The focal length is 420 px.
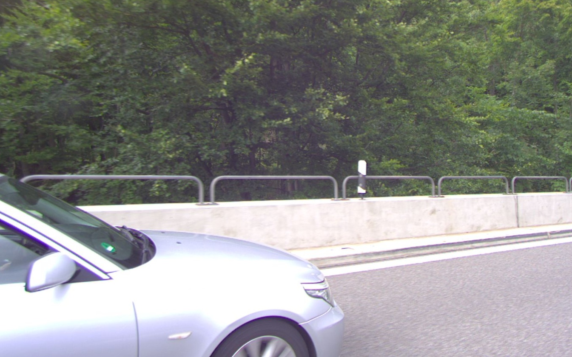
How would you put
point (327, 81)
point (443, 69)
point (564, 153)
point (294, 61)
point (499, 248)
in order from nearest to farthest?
point (499, 248), point (294, 61), point (327, 81), point (564, 153), point (443, 69)

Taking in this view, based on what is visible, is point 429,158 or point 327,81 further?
point 327,81

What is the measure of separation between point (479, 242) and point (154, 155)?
6754 millimetres

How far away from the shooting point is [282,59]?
892 cm

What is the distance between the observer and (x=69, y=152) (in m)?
17.7

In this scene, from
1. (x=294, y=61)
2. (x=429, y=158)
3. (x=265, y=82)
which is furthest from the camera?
(x=429, y=158)

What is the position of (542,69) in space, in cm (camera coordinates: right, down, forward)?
(1202, -492, 1914)

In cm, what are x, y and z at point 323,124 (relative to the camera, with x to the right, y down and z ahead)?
(94, -129, 1033)

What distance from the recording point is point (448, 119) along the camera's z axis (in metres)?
13.1

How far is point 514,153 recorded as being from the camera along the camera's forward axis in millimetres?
18058

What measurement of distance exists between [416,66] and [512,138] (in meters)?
7.53

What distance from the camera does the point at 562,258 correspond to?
260 inches

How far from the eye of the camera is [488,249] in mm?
7172

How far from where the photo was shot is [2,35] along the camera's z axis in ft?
26.4

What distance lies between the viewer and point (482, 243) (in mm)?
7684

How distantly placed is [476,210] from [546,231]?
1607mm

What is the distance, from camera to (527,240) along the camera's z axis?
7.98m

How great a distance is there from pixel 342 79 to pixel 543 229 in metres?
6.15

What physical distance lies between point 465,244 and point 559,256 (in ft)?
4.74

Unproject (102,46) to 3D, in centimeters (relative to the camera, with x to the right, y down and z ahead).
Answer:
(-380, -264, 869)

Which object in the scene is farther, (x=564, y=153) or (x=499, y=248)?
(x=564, y=153)

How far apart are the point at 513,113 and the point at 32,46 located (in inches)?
688
